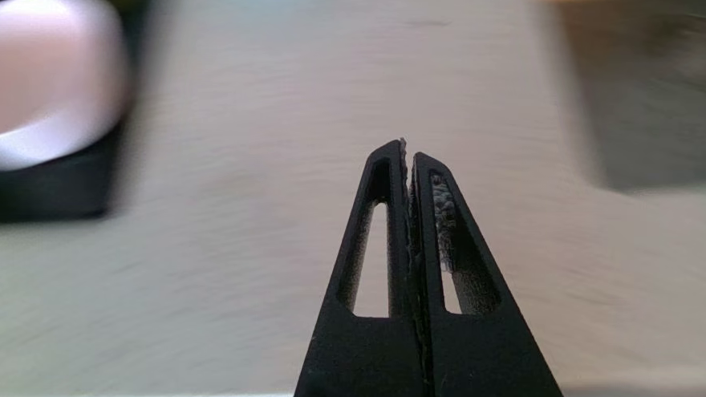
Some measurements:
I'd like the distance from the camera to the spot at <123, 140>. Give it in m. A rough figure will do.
approximately 0.35 meters
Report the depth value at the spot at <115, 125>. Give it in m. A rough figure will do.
approximately 0.36 meters
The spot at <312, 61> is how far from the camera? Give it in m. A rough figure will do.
approximately 0.37 meters
